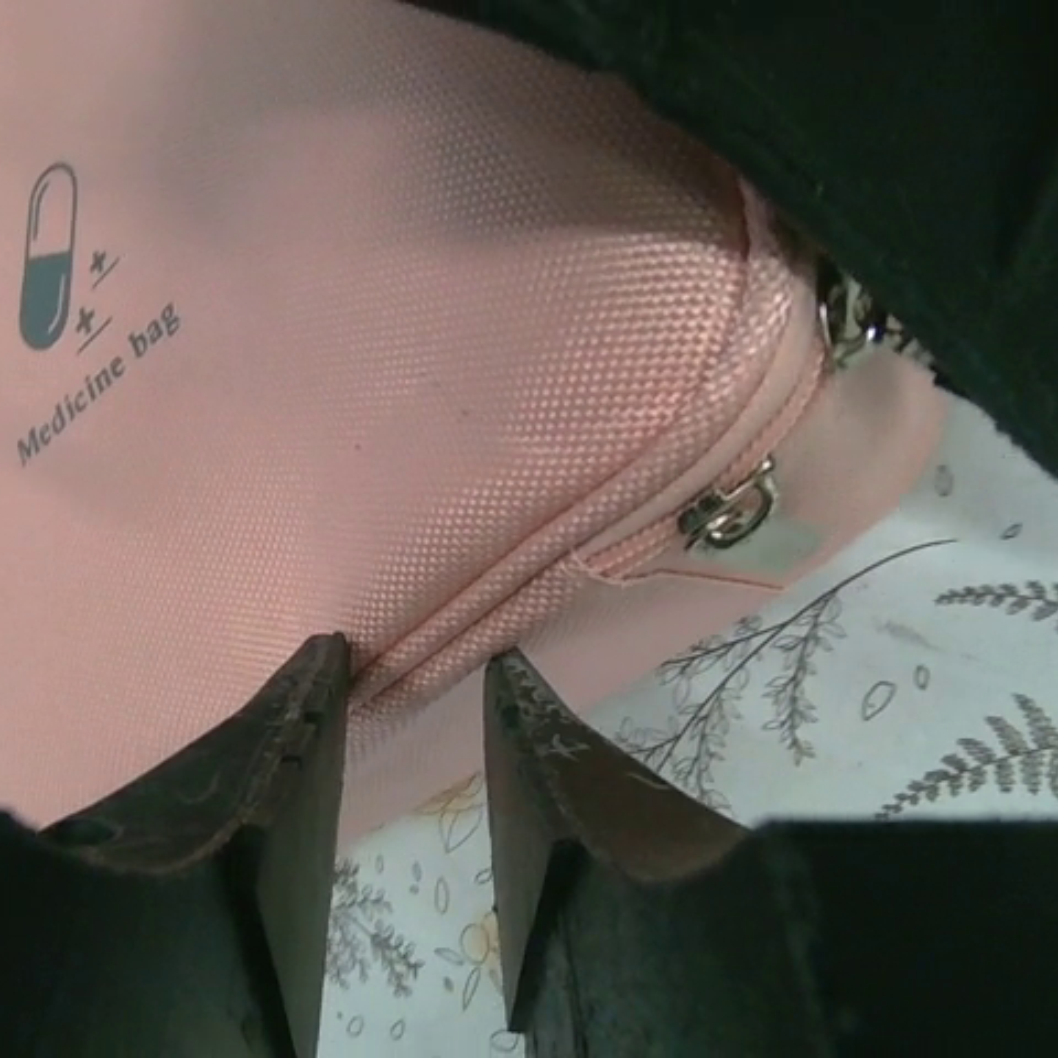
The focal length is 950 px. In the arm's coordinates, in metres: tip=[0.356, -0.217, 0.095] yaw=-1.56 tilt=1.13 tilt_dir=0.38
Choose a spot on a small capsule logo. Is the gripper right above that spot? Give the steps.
Small capsule logo: pixel (56, 186)
Spot straight below the gripper: (414, 658)
Gap right in the image ≈ -0.084 m
Gap up in the image ≈ 0.099 m
Image right, in the arm's axes = (cos(yaw), sin(yaw)) = (cos(-1.56), sin(-1.56)) = (0.011, -1.000)
Image up, in the arm's axes = (-sin(yaw), cos(yaw)) = (1.000, 0.011)
Move = gap right × image right + gap up × image up = -0.084 × (0.011, -1.000) + 0.099 × (1.000, 0.011) = (0.098, 0.085) m
Goal = tip + move = (0.356, -0.217) + (0.098, 0.085) = (0.454, -0.132) m
Distance to move = √(0.098² + 0.085²) = 0.130 m
Lined up (within 0.02 m)? 0.130 ≥ 0.02, so no
